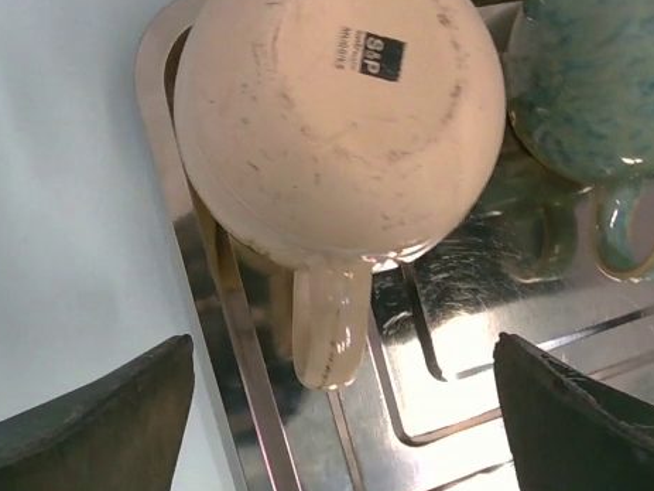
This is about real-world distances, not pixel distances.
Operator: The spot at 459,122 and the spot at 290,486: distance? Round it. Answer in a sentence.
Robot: It's about 6 in.
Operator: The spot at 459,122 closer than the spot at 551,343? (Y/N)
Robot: Y
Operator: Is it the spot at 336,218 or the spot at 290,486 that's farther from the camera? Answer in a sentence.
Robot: The spot at 290,486 sits farther back.
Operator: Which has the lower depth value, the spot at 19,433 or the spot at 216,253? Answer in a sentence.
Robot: The spot at 19,433 is nearer.
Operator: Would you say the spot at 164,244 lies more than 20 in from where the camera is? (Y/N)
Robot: N
